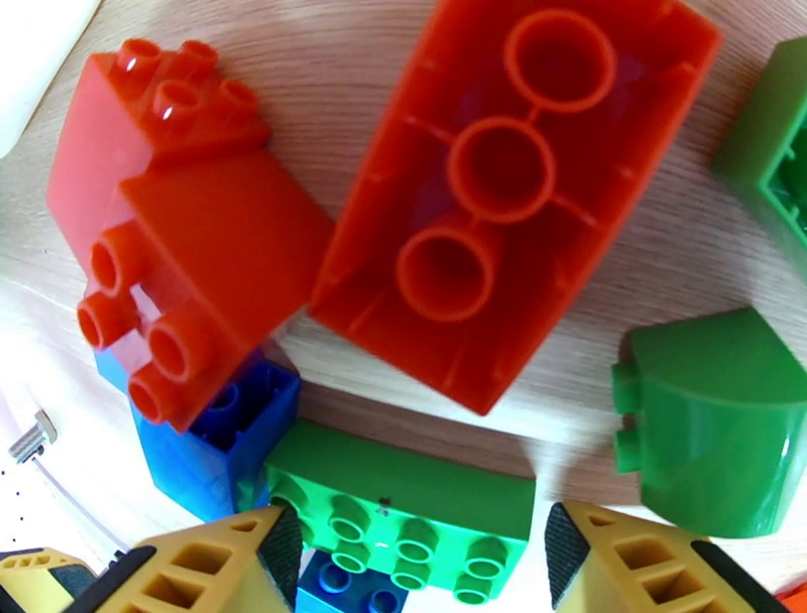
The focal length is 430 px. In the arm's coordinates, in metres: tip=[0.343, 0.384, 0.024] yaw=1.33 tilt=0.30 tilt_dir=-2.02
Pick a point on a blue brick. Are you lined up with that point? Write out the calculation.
Blue brick: pixel (206, 467)
Spot straight below the gripper: (427, 528)
Offset right in the image ≈ -0.044 m
Offset up in the image ≈ 0.020 m
Image right, in the arm's axes = (cos(yaw), sin(yaw)) = (cos(1.33), sin(1.33)) = (0.238, 0.971)
Image up, in the arm's axes = (-sin(yaw), cos(yaw)) = (-0.971, 0.238)
Move = offset right · image right + offset up · image up = -0.044 · (0.238, 0.971) + 0.020 · (-0.971, 0.238) = (-0.030, -0.038) m
Target = tip + move = (0.343, 0.384) + (-0.030, -0.038) = (0.313, 0.346) m
Length of the move = √((-0.030)² + (-0.038)²) = 0.048 m
Lined up (within 0.02 m)? 0.048 ≥ 0.02, so no
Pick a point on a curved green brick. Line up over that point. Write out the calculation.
Curved green brick: pixel (424, 520)
Spot straight below the gripper: (427, 528)
Offset right in the image ≈ 0.000 m
Offset up in the image ≈ 0.007 m
Image right, in the arm's axes = (cos(yaw), sin(yaw)) = (cos(1.33), sin(1.33)) = (0.238, 0.971)
Image up, in the arm's axes = (-sin(yaw), cos(yaw)) = (-0.971, 0.238)
Move = offset right · image right + offset up · image up = 0.000 · (0.238, 0.971) + 0.007 · (-0.971, 0.238) = (-0.007, 0.002) m
Target = tip + move = (0.343, 0.384) + (-0.007, 0.002) = (0.336, 0.386) m
Length of the move = √((-0.007)² + 0.002²) = 0.007 m
Lined up to begin with (within 0.02 m)? 0.007 < 0.02, so yes
